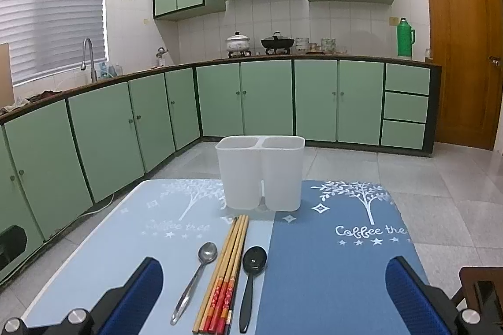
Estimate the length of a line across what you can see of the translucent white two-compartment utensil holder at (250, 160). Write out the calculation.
Actual size: about 14.4 cm
Opposite edges: (220, 173), (302, 173)
Apparent size = 302 - 220 = 82 px
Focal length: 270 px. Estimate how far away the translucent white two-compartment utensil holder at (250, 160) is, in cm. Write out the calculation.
Distance = focal length * actual size / apparent size = 270 * 14.4 / 82 = 47.4 cm
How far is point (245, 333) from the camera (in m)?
0.271
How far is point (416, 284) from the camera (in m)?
0.084
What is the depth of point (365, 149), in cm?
218.4
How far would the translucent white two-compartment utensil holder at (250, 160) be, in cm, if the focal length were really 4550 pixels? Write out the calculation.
Distance = focal length * actual size / apparent size = 4550 * 14.4 / 82 = 799.0 cm
